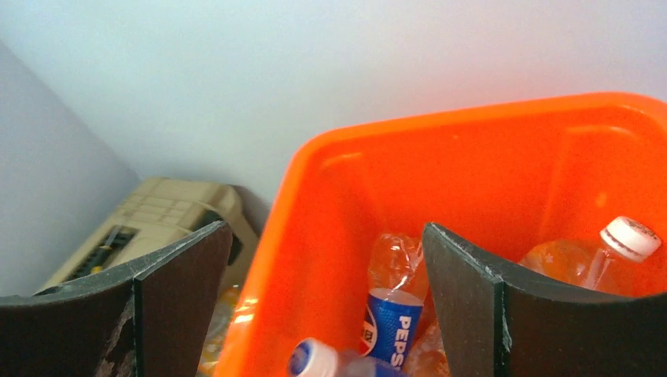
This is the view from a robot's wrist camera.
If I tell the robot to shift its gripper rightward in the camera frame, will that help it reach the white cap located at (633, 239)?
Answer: yes
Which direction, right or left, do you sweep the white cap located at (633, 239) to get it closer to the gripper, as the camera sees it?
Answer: left
